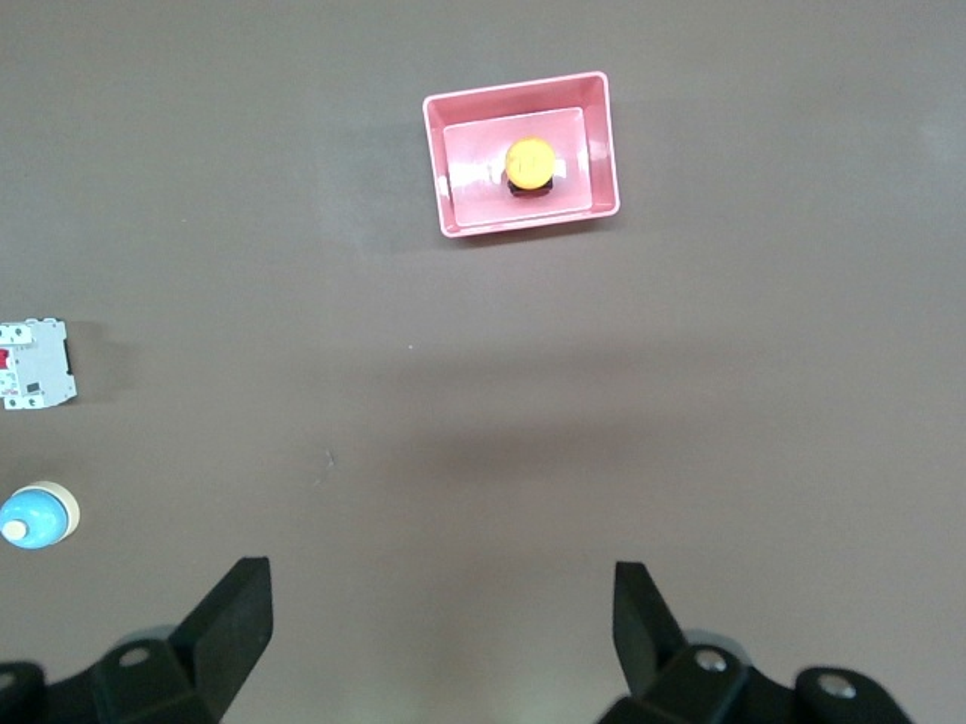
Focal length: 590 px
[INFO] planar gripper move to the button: right by 5 cm, up by 18 cm
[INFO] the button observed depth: 45 cm
